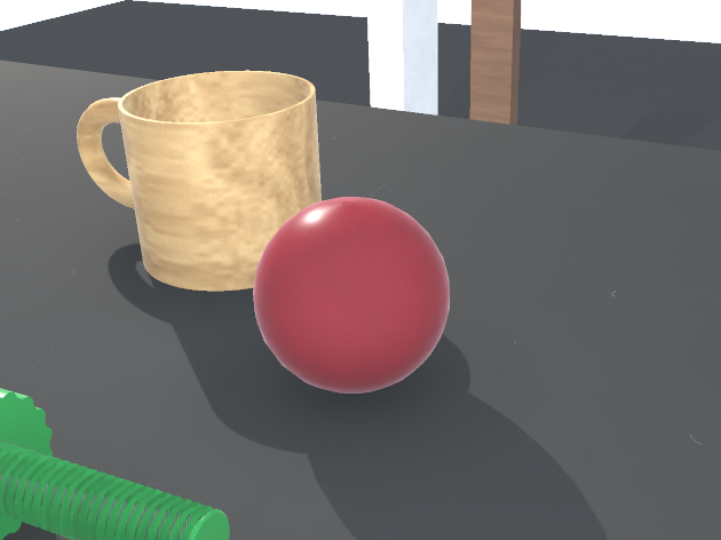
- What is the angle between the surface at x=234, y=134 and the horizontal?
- 90°
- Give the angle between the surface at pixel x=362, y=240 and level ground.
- 36°
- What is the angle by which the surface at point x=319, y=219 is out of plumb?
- 68°
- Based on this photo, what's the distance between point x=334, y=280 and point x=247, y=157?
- 3.7 inches
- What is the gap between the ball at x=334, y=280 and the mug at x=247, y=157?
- 1.8 inches
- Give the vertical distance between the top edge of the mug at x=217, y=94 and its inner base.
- 2.4 inches
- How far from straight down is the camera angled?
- 64°
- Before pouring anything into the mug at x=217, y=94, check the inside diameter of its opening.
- 2.7 inches
